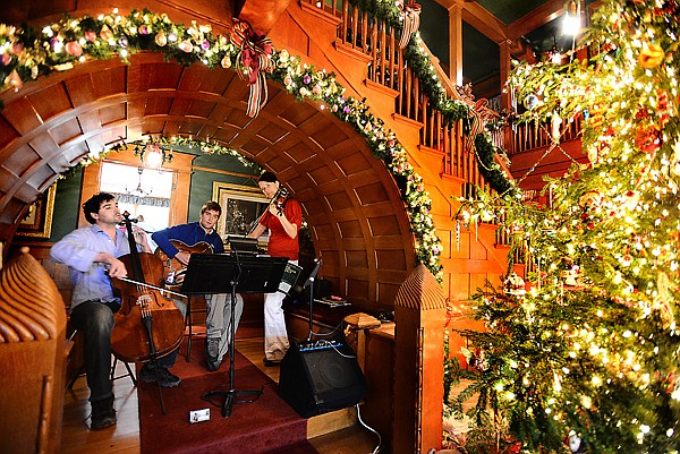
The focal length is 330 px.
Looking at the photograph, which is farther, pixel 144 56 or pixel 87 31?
pixel 144 56

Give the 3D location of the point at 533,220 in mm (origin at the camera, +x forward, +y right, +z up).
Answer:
(2062, 1196, 42)

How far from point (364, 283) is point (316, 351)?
1.72 m

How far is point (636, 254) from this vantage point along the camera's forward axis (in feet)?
5.64

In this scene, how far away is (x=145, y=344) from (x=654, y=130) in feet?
10.8

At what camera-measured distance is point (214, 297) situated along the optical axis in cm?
327

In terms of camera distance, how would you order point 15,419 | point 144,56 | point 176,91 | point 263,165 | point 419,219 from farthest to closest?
point 263,165, point 419,219, point 176,91, point 144,56, point 15,419

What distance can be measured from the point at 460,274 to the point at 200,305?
380cm

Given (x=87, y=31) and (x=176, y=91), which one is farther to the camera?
(x=176, y=91)

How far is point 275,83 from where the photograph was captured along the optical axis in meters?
2.81

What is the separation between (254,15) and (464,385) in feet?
13.3

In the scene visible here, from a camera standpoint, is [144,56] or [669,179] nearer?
[669,179]

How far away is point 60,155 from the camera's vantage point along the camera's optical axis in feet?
10.3

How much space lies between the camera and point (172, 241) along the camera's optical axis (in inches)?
139

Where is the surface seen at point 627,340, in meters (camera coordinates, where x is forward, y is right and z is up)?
(1.57, 1.36, -0.53)

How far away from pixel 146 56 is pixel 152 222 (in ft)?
13.6

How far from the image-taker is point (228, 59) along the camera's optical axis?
7.95 ft

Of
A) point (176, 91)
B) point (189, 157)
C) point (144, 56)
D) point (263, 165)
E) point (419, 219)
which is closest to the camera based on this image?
point (144, 56)

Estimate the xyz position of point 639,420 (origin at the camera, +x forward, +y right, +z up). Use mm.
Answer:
(1367, 1230, -795)

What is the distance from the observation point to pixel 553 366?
174 cm

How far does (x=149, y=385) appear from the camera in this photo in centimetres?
283

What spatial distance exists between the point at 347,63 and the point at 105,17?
6.48ft

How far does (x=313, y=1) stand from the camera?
306 centimetres
